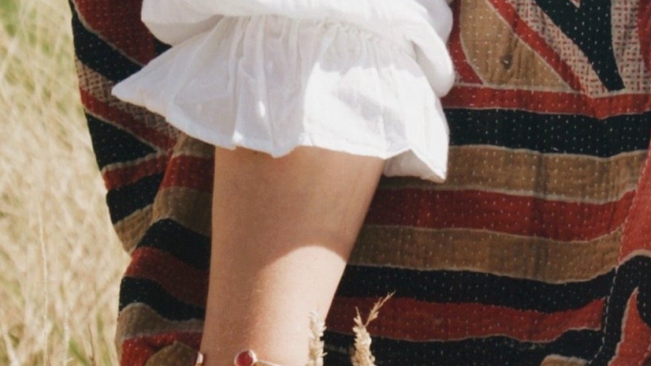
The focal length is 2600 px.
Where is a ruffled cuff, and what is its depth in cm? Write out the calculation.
Position in the image: (299, 92)
Opposite edges: (122, 81), (444, 117)
Size in the image = √((444 - 122)² + (117 - 81)²) = 324 px
True size ≈ 16.0 cm
Distance = focal length · true size / size in the image = 2600 · 16.0 / 324 = 128.4 cm
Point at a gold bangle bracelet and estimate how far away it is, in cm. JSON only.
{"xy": [254, 363], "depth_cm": 128.6}
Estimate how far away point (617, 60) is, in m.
1.321
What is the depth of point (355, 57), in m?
1.290
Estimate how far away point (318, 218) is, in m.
1.296
